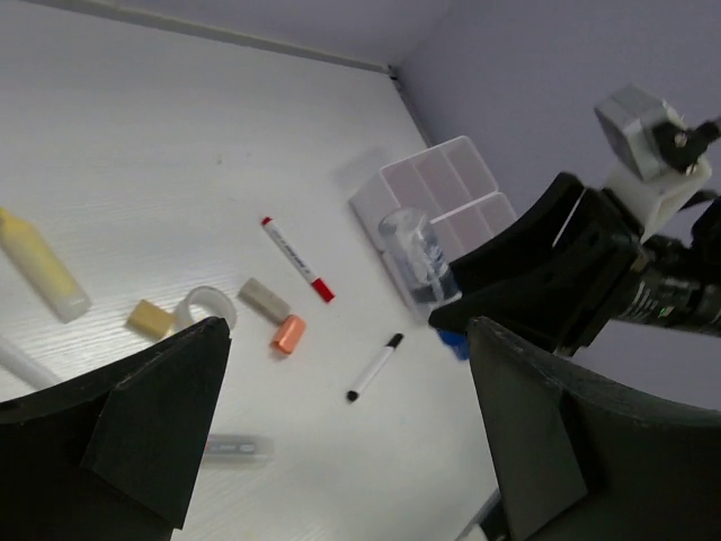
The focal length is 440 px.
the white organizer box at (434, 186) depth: 25.3 inches
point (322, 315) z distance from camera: 20.0 inches
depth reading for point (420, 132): 33.6 inches
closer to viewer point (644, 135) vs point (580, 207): point (644, 135)
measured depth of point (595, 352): 30.7 inches
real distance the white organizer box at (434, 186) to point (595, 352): 17.0 inches
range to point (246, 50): 24.5 inches
